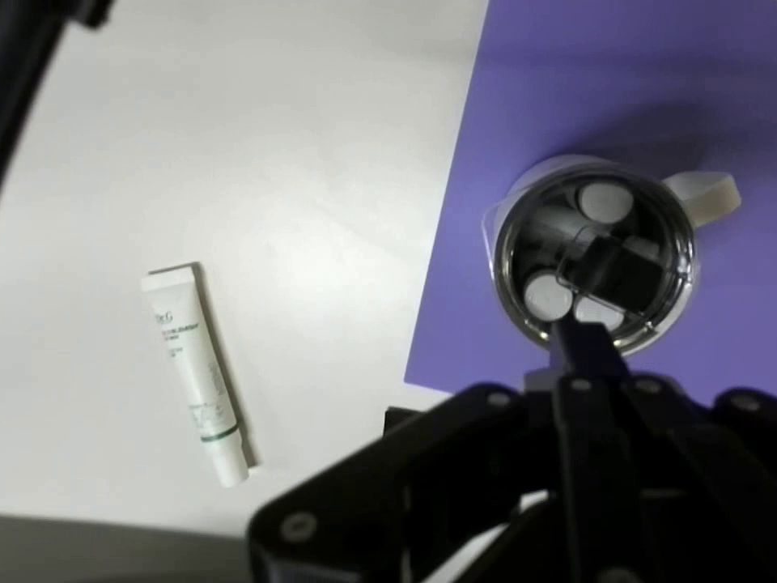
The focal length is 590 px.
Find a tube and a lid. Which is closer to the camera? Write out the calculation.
Tube: pixel (197, 373), depth ~ 36.5 cm
Lid: pixel (552, 226), depth ~ 24.7 cm
Depths: 24.7 < 36.5
Closer to the camera: lid
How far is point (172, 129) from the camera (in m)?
0.34
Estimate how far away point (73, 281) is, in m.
0.37
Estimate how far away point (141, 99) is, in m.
0.34
